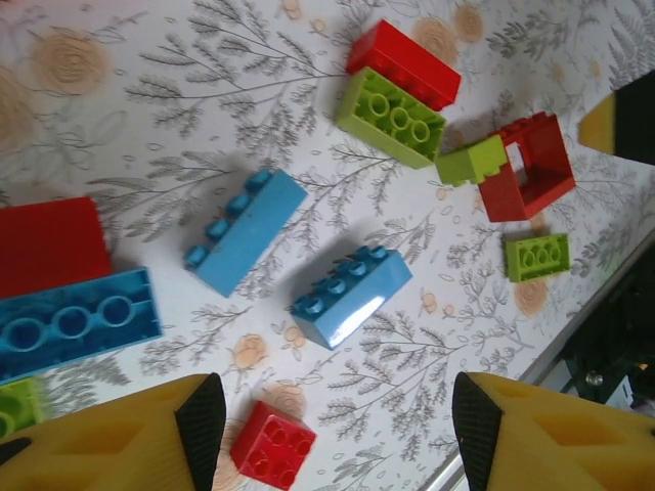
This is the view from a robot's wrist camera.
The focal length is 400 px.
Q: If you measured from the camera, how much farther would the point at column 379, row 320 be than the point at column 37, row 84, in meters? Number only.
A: 0.082
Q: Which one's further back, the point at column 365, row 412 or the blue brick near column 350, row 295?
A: point at column 365, row 412
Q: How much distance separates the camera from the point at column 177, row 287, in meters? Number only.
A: 0.198
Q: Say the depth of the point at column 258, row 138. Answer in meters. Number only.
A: 0.217
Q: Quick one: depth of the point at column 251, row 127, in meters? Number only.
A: 0.215
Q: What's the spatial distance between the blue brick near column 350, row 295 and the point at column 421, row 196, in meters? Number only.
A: 0.099
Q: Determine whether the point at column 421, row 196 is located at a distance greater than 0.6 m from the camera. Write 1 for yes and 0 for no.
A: 0
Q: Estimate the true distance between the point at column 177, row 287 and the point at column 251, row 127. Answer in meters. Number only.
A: 0.093
